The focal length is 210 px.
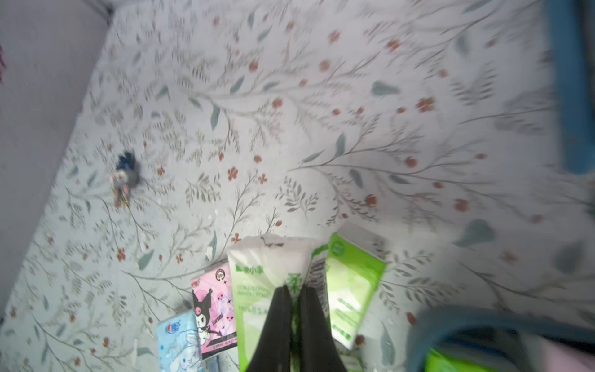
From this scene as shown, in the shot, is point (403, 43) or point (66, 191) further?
point (66, 191)

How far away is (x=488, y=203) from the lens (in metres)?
0.19

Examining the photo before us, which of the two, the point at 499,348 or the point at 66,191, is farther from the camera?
the point at 66,191

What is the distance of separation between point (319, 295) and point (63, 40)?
0.77m

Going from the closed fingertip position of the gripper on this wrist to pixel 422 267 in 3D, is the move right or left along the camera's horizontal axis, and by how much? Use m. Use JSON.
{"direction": "right", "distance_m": 0.116}

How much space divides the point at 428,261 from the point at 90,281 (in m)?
0.45

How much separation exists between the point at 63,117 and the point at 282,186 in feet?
1.90

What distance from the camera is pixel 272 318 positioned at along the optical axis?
7.3 cm

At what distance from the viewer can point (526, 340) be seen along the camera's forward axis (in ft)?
0.44

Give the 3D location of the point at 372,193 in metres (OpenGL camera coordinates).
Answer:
(0.082, -0.011, -0.218)

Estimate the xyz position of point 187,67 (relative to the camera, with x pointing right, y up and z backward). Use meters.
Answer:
(-0.183, 0.183, -0.354)

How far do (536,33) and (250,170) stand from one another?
1.064 feet

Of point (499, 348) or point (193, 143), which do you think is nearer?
point (499, 348)

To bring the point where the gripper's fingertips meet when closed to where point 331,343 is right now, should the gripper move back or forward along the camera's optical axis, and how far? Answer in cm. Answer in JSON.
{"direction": "back", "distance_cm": 3.2}

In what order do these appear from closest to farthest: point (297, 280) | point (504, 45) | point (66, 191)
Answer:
point (297, 280) → point (504, 45) → point (66, 191)

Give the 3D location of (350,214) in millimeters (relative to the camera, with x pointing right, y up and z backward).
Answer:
(59, -32, -221)

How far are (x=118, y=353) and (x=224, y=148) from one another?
0.28 meters

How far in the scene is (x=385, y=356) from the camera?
184 millimetres

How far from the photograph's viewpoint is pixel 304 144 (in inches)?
10.06

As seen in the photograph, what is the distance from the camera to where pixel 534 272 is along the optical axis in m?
0.17

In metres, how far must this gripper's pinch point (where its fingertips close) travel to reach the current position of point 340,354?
0.14

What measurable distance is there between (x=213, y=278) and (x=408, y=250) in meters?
0.20

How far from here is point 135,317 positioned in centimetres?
27.5

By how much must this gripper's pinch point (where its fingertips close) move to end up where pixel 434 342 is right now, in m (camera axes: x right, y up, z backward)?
(0.083, -0.038, -0.029)

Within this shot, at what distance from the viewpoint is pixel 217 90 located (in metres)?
0.32

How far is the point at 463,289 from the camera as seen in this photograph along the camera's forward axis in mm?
177

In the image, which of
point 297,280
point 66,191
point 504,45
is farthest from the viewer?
point 66,191
